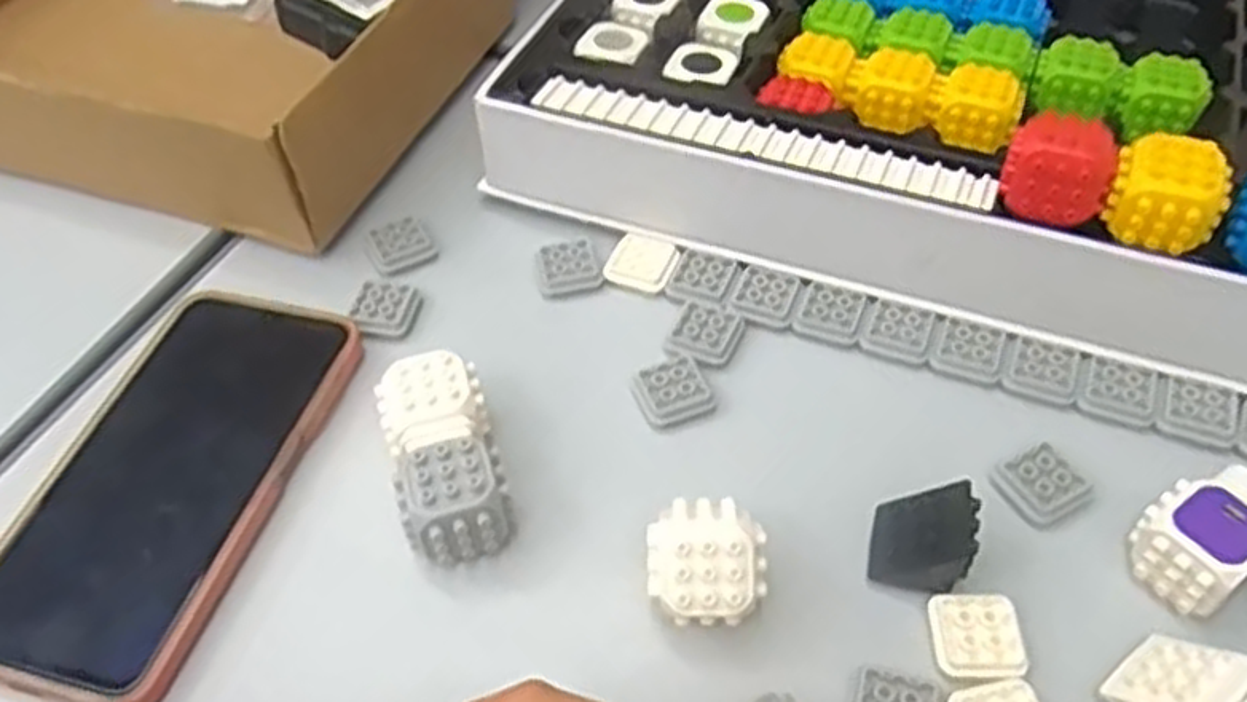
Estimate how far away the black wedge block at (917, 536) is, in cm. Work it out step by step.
Endpoints: (932, 487), (932, 594)
Actual size: about 3.6 cm
Apparent size = 594 - 487 = 107 px
Focal length: about 1030 px
Distance from the camera = focal length * actual size / apparent size = 1030 * 3.6 / 107 = 34.7 cm
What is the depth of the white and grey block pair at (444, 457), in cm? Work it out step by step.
Endpoints: (417, 354), (465, 563)
Actual size: about 7.6 cm
Apparent size = sqrt((465 - 417)^2 + (563 - 354)^2) = 214 px
Distance from the camera = focal length * actual size / apparent size = 1030 * 7.6 / 214 = 36.6 cm
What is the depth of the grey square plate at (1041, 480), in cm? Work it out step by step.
Endpoints: (1013, 456), (1070, 514)
Actual size: about 2.9 cm
Apparent size = sqrt((1070 - 1013)^2 + (514 - 456)^2) = 81 px
Distance from the camera = focal length * actual size / apparent size = 1030 * 2.9 / 81 = 36.9 cm
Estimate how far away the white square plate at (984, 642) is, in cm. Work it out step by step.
Endpoints: (930, 637), (1022, 637)
Actual size: about 3.0 cm
Apparent size = 1022 - 930 = 92 px
Distance from the camera = focal length * actual size / apparent size = 1030 * 3.0 / 92 = 33.6 cm
